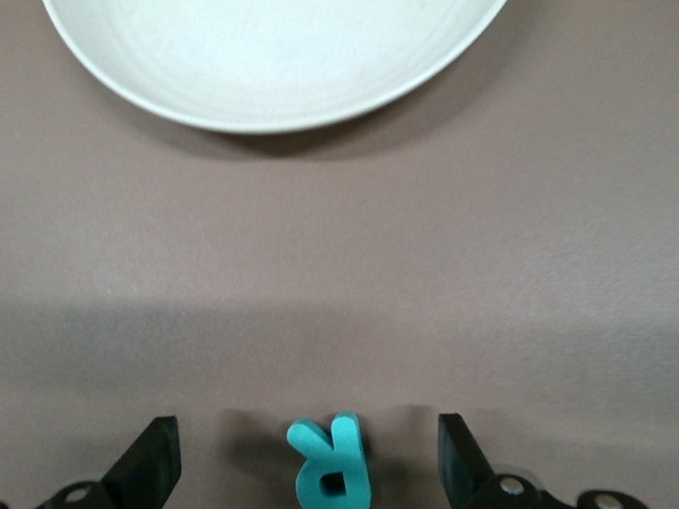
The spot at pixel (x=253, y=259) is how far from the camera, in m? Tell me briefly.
Looking through the camera, the spot at pixel (x=253, y=259) is about 0.176 m away.
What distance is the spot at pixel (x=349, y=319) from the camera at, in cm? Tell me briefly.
The camera is separated from the spot at pixel (x=349, y=319) by 16.9 cm.
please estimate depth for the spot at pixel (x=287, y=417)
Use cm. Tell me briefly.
Measured from the camera, the spot at pixel (x=287, y=417) is 16.6 cm away.
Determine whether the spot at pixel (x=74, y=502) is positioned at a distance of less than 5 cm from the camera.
No
